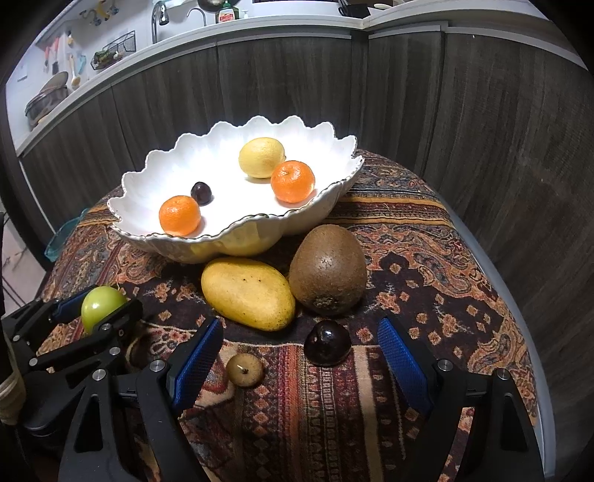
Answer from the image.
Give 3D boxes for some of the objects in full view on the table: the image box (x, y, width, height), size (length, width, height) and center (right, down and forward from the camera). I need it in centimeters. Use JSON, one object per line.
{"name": "small brown round fruit", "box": [226, 353, 38, 35], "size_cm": [2.1, 1.9, 1.9], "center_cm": [-3.1, 8.0, 12.2]}
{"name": "brown kiwi", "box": [289, 224, 78, 92], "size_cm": [4.6, 4.6, 5.1], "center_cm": [2.0, 2.6, 15.2]}
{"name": "yellow mango", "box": [201, 257, 95, 74], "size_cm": [6.8, 4.1, 3.2], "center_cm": [-3.3, 4.0, 15.5]}

